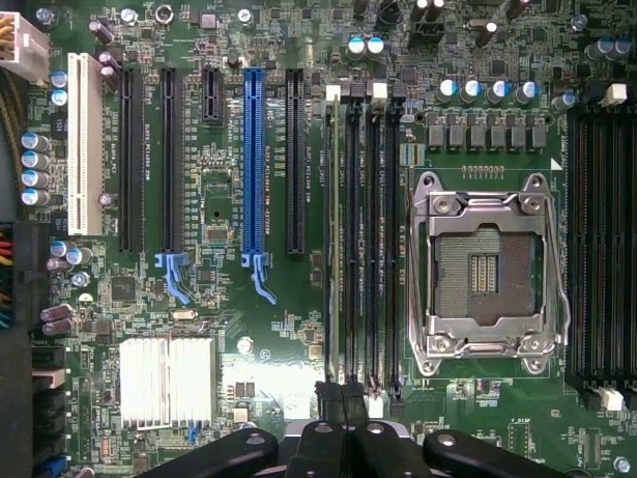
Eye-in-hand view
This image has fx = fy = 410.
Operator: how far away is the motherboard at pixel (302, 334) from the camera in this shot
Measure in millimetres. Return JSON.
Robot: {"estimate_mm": 207}
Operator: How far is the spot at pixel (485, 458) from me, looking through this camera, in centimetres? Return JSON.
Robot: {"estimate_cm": 8.3}
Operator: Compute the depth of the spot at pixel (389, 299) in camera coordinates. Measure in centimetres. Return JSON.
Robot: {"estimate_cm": 20.6}
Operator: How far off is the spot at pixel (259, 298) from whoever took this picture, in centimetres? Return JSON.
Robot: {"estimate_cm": 20.7}
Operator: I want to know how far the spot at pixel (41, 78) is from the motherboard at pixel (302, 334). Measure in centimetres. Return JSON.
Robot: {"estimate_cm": 18.2}
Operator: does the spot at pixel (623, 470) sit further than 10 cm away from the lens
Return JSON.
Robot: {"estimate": true}
